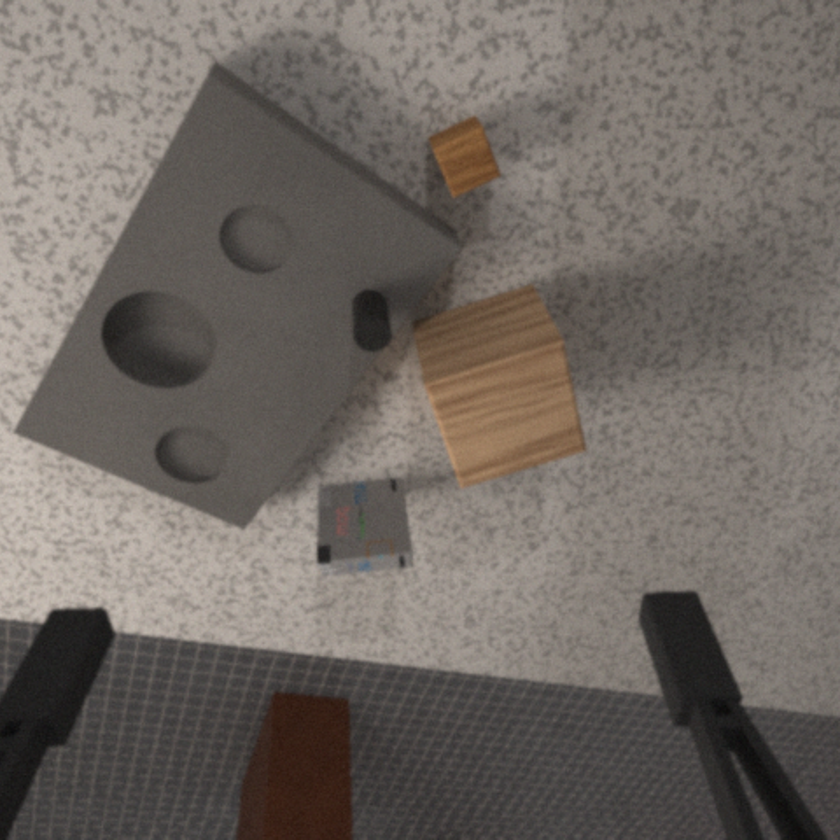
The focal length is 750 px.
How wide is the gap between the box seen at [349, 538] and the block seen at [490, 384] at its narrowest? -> 1.5 inches
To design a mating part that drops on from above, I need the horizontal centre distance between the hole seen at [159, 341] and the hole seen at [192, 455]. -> 2.2 inches
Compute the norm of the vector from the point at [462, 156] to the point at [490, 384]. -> 3.2 inches
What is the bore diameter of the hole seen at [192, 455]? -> 1.2 inches
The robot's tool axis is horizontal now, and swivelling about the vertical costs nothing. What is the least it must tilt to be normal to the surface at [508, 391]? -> 90 deg
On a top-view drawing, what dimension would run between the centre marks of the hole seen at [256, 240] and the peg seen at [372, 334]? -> 1.9 inches
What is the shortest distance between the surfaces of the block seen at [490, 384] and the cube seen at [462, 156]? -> 2.0 inches
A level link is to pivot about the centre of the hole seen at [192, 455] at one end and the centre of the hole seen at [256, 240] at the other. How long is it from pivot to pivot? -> 4.0 inches
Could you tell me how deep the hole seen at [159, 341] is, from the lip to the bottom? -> 0.5 inches
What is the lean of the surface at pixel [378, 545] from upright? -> 0 deg
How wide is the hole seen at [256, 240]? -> 1.0 inches
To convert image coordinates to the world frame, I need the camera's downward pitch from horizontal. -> 55 deg
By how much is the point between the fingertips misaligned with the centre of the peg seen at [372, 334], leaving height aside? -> 1.3 inches
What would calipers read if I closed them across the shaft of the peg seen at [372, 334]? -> 0.6 inches
